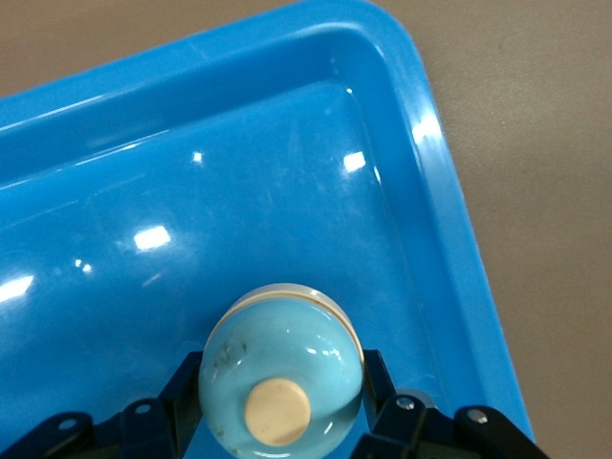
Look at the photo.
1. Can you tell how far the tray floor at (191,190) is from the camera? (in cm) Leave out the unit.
17.8
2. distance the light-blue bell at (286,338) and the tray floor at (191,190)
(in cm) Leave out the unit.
9.5
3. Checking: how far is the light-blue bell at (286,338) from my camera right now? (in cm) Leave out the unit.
11.8
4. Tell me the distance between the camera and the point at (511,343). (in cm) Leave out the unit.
18.0
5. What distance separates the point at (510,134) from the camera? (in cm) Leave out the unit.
17.8
